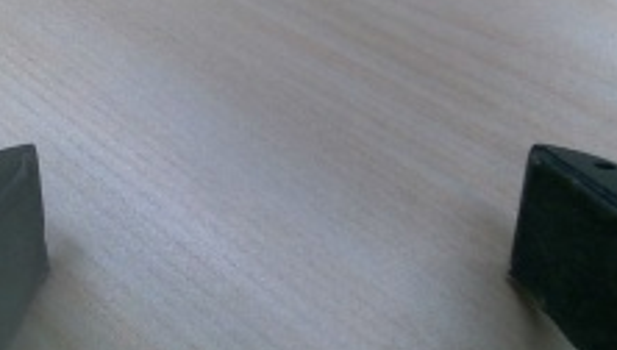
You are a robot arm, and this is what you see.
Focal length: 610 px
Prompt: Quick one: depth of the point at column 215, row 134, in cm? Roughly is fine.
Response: Looks like 11 centimetres.

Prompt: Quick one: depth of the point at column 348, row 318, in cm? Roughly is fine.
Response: Looks like 10 centimetres.

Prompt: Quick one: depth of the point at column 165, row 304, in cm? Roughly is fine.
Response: Looks like 10 centimetres.

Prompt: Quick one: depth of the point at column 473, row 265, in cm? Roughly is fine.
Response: Looks like 11 centimetres.

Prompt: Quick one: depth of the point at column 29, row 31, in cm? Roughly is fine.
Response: Looks like 12 centimetres.

